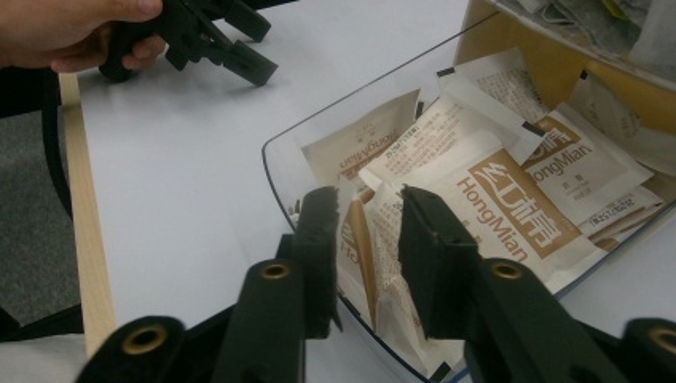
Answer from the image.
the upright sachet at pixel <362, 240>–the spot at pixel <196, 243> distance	4 inches
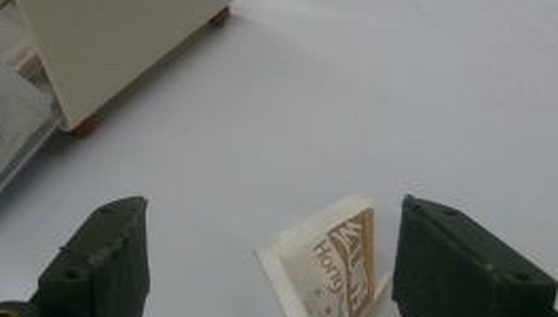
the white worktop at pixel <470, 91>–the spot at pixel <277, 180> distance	5 inches
